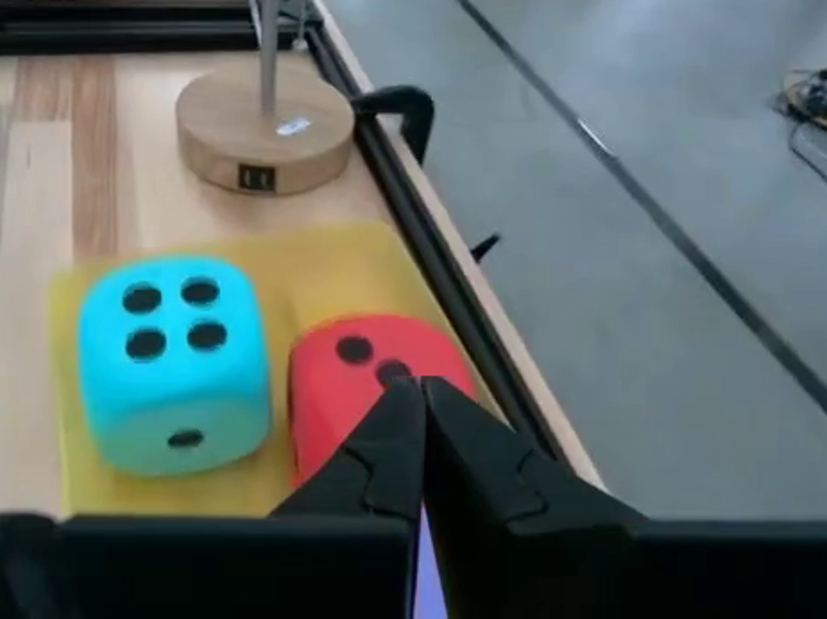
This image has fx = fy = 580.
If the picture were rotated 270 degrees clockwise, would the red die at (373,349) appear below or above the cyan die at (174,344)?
Above.
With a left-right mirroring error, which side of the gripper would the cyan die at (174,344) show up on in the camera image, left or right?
Right.
